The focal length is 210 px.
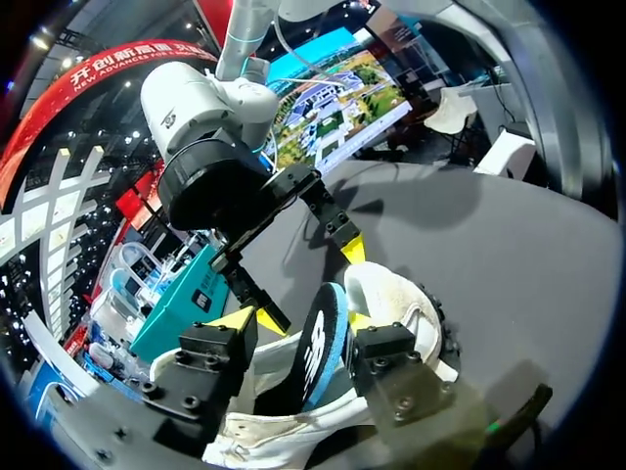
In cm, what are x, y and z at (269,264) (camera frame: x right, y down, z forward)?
(-9.7, 8.1, 54.4)

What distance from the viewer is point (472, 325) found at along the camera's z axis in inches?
4.76

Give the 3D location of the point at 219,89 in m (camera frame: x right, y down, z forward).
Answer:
(-0.121, -0.202, 0.219)

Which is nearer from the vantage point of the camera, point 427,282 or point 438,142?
point 427,282

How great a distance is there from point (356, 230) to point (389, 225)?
191 mm

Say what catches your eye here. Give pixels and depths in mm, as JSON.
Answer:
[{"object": "insole", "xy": [315, 344], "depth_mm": 96}]

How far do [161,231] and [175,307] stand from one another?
21.162ft

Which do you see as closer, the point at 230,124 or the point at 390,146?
the point at 230,124

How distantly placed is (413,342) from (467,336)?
0.369 feet

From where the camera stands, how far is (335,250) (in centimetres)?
37.7

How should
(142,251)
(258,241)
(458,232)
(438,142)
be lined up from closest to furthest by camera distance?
(458,232) < (258,241) < (438,142) < (142,251)

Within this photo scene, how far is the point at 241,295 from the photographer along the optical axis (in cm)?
18.6

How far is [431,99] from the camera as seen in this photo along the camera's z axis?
2.780 m

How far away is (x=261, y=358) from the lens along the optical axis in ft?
0.429

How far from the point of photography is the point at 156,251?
5164 mm

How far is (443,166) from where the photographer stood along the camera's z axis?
0.318m

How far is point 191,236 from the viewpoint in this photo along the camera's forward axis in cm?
576.2

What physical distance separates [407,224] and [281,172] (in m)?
0.218
